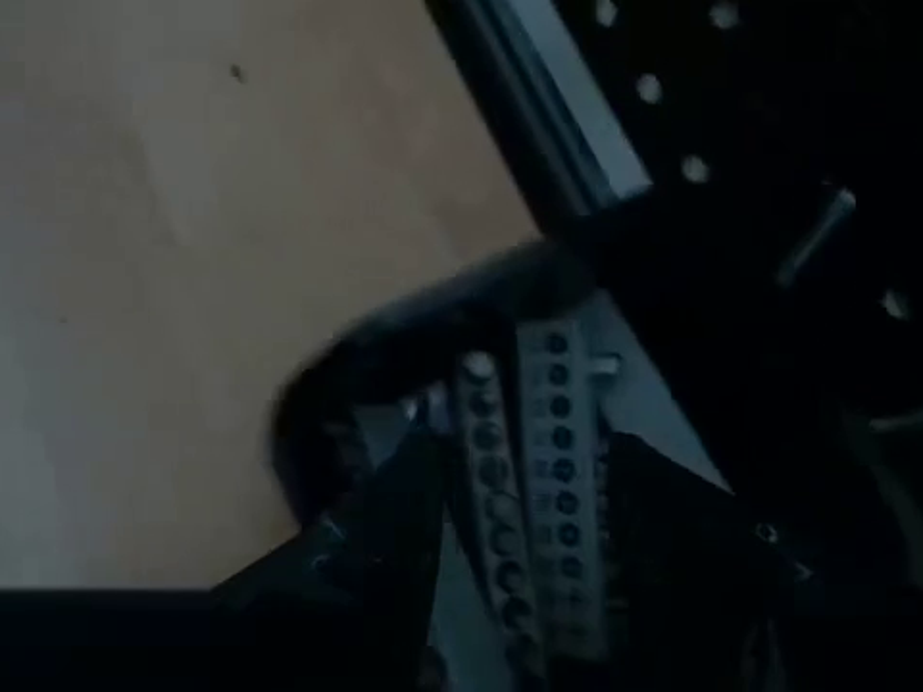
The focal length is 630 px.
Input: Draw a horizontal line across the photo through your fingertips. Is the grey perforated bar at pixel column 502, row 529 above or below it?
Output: Below
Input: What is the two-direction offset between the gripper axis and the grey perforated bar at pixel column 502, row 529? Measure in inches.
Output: 0.1 in to the left, then 1.0 in down
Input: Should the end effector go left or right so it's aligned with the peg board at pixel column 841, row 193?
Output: Right
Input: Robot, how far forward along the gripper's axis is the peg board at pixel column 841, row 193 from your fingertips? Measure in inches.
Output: 3.1 in
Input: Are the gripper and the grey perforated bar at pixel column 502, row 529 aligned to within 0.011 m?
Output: No
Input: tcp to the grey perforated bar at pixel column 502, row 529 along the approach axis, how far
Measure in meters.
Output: 0.013 m
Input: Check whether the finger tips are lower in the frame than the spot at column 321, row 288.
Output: Yes
